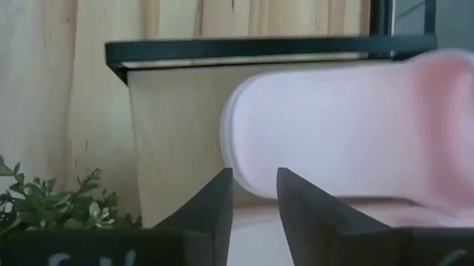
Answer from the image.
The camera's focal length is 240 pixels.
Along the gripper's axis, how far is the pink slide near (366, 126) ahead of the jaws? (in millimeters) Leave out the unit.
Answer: 41
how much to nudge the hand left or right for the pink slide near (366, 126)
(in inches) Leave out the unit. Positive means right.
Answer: +2.7
